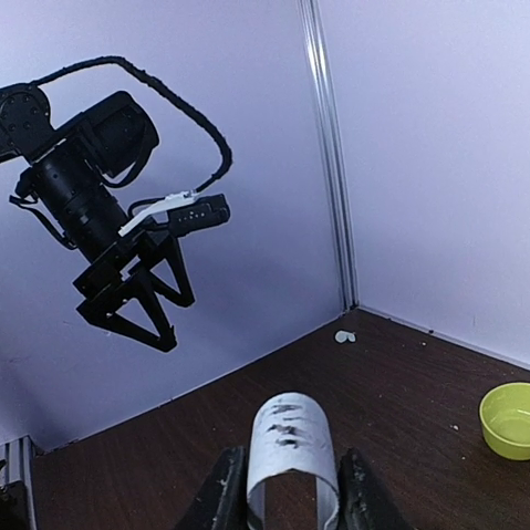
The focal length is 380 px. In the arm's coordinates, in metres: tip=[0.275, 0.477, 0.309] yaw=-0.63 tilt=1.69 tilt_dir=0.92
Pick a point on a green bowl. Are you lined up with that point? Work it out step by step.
Green bowl: pixel (522, 415)
Where the gripper would land, going straight down: (292, 463)
Gap right in the image ≈ 0.259 m
Gap up in the image ≈ 0.248 m
Image right, in the arm's axes = (cos(yaw), sin(yaw)) = (cos(-0.63), sin(-0.63)) = (0.808, -0.589)
Image up, in the arm's axes = (-sin(yaw), cos(yaw)) = (0.589, 0.808)
Move = gap right × image right + gap up × image up = 0.259 × (0.808, -0.589) + 0.248 × (0.589, 0.808) = (0.355, 0.048) m
New position = tip + move = (0.275, 0.477) + (0.355, 0.048) = (0.630, 0.525) m
Length of the move = √(0.355² + 0.048²) = 0.358 m
Lined up (within 0.02 m)? 0.358 ≥ 0.02, so no
